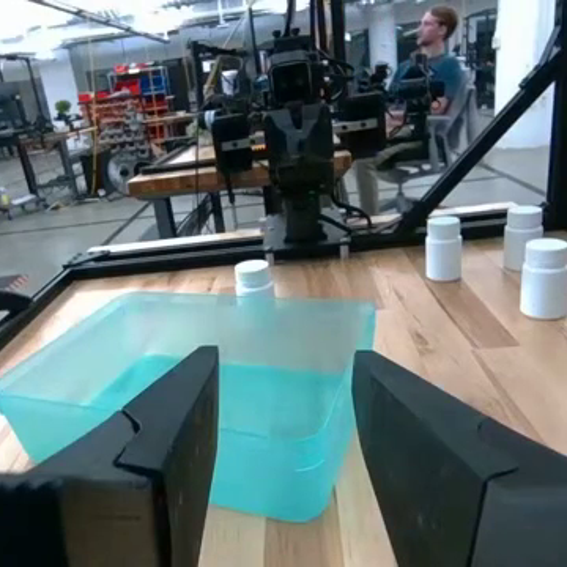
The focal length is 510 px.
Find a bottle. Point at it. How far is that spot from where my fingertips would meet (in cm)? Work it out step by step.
Where the fingertips would meet: pixel (293, 376), depth ≈ 11.0 cm
Bottle: pixel (443, 243), depth ≈ 60.1 cm
Forward = object depth - fingertip depth = 60.1 - 11.0 = 49.1 cm
Right of the fingertips ≈ 22.3 cm
Down from the fingertips ≈ -7.1 cm
Distance = √(forward² + right² + down²) = √(49.1² + 22.3² + (-7.1)²) = 54.4 cm
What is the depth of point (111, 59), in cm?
471.1
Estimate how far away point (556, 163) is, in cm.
68.1
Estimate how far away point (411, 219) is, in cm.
74.5
